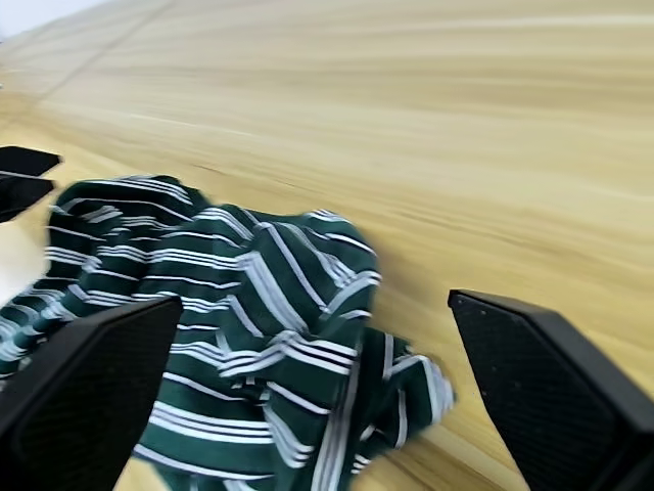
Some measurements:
> distance the point at [136, 469] and the point at [422, 230]
[cm] Leave out the unit.
22.2
> From where the camera sits, does the point at [74, 198] lie nearer than the point at [422, 230]? Answer yes or no.
No.
> How far off is the point at [432, 303] from whoever took this picture, in cm? Leave out the unit.
17.4
> How far is the point at [136, 469] from me, looking through this camera, in cm? Leave out the unit.
17.6
> Estimate the camera's range to the point at [281, 194]. [cm] Leave out the unit.
26.5
